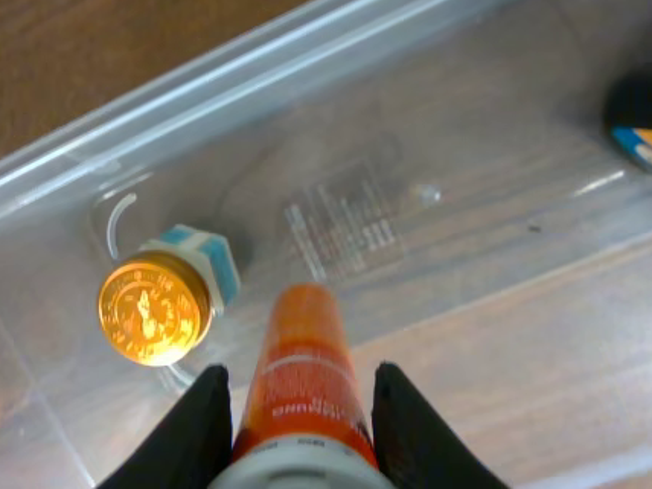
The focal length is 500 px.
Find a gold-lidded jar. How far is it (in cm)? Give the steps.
Pixel: (151, 300)
Edge pixels: (111, 344), (197, 271)
Span in pixels = √((197 - 111)² + (344 - 271)²) = 113 px
Actual span ≈ 4.0 cm
Depth = focal length · actual span / span in pixels = 500 · 4.0 / 113 = 17.7 cm
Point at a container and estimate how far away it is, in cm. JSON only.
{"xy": [419, 183], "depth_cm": 21.1}
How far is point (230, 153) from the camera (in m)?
0.216
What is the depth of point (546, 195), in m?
0.208
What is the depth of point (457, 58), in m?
0.201
